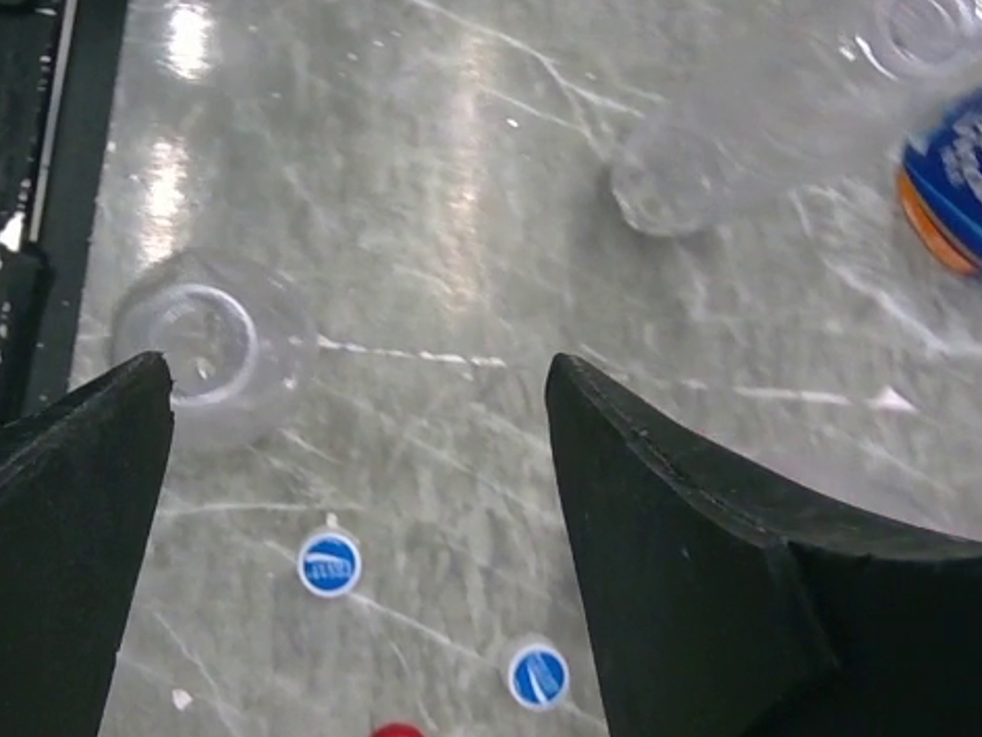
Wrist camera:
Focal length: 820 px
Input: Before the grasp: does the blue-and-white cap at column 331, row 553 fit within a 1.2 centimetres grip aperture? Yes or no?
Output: No.
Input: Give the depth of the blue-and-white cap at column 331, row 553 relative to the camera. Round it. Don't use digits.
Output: Thirty-eight centimetres.
